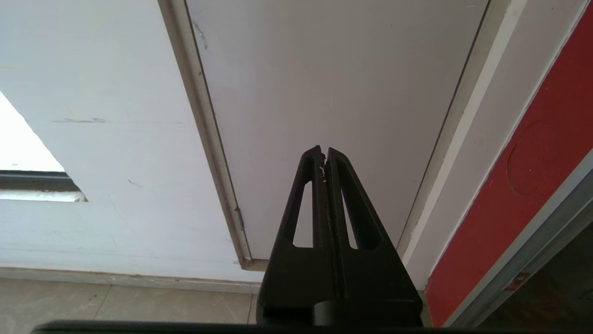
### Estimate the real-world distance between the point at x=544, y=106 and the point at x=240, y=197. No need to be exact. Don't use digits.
seventy-one centimetres

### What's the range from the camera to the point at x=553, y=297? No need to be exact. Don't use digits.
seventy-one centimetres

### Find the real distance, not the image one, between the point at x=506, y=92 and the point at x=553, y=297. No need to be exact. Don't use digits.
fifty-three centimetres

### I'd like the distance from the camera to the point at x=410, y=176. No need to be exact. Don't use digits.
seventy-six centimetres

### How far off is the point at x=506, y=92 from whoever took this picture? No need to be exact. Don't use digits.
fifty-five centimetres

